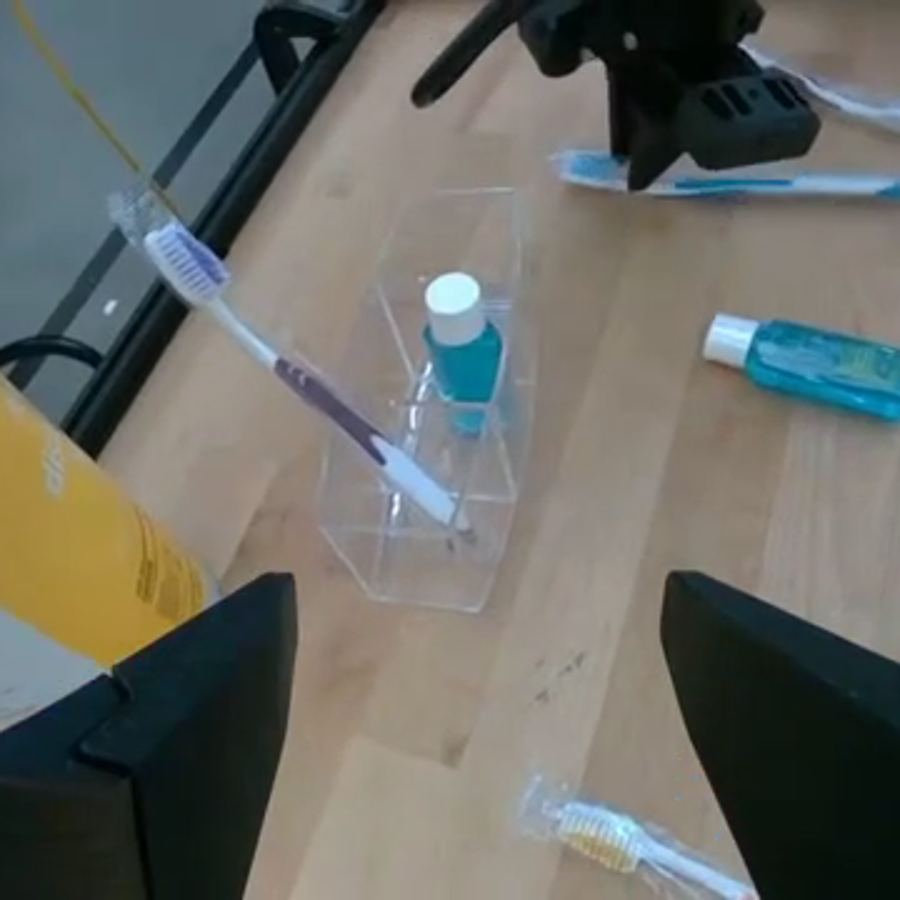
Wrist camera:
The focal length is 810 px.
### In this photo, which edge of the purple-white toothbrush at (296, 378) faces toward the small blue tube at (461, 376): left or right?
right

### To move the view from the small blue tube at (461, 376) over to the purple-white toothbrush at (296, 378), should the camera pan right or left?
left

